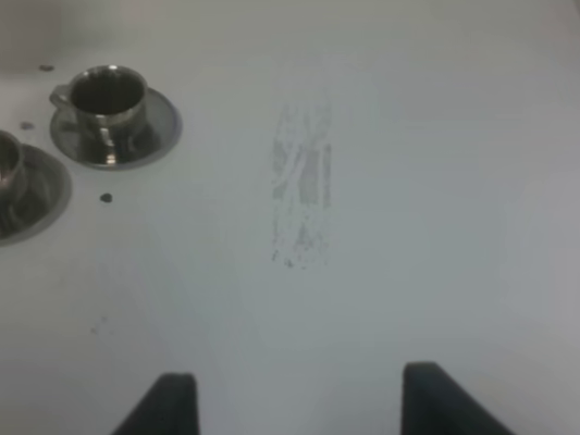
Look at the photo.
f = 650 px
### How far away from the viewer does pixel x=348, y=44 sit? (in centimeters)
60.2 cm

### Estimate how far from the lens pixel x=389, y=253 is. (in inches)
17.6 in

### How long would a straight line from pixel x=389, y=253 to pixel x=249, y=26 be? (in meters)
0.280 m

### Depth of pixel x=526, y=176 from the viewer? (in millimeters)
503 mm

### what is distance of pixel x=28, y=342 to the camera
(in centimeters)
38.6 cm

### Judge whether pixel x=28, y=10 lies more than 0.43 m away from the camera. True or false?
true

